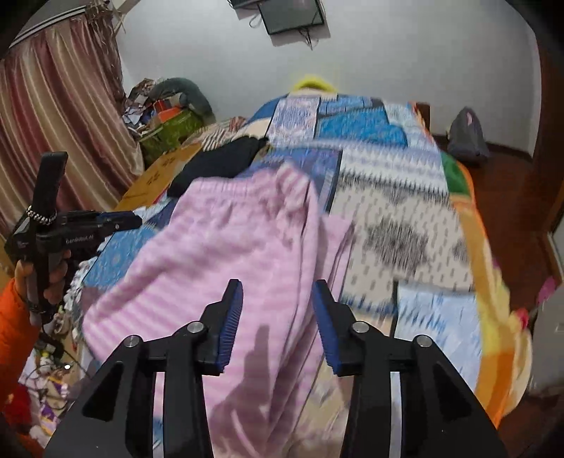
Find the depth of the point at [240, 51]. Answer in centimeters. It's about 118.4 cm away.
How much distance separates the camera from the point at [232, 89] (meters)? The depth is 1.453 m.
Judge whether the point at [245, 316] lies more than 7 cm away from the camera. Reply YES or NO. YES
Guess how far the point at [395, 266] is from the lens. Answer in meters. Roughly 0.241 m from the viewpoint.
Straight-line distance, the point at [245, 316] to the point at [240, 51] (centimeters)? 176.7 cm
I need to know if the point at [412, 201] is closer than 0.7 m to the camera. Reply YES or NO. YES
